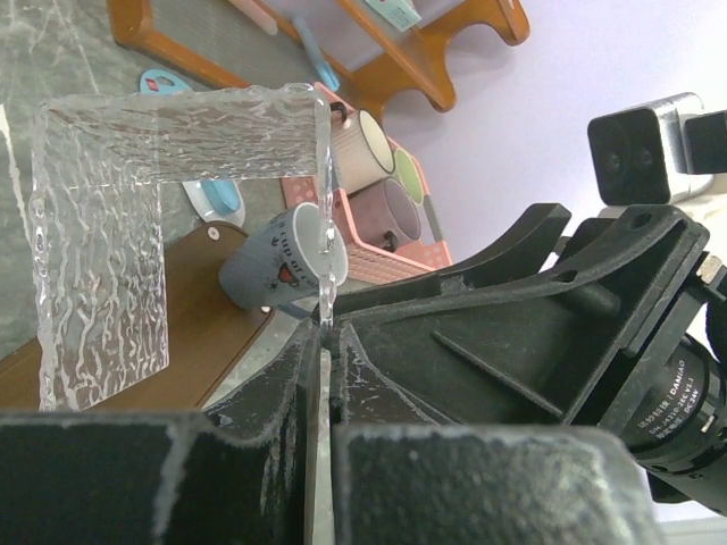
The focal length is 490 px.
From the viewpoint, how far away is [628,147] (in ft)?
0.686

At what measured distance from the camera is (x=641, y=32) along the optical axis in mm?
714

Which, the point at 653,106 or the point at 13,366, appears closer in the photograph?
the point at 653,106

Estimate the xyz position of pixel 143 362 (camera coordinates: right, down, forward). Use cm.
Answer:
(-8.9, 3.7, 19.6)

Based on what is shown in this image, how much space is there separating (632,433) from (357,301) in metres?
0.113

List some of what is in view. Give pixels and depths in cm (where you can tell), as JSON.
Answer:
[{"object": "clear sheet", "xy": [97, 284]}, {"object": "grey mug", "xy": [284, 263], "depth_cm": 34.8}]

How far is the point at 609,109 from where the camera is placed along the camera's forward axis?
0.733 m

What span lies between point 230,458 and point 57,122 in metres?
0.138

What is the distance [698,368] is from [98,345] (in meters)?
0.216

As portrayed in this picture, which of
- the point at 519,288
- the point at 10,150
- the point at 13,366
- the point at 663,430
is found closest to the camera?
the point at 519,288

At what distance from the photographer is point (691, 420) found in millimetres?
182

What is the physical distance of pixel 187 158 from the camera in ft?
0.585

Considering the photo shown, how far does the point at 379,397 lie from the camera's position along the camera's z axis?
8.8 centimetres

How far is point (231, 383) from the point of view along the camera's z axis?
0.369m

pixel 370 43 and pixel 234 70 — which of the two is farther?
pixel 370 43

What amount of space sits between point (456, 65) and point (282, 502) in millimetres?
892

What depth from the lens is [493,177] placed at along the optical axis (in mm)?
814

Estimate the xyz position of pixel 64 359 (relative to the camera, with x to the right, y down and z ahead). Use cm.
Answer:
(-9.0, 2.6, 14.4)
